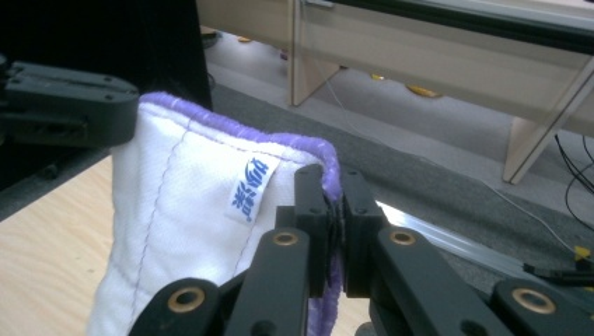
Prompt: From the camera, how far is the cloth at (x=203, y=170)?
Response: Around 129 mm.

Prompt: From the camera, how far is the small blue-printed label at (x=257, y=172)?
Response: Around 102 mm.

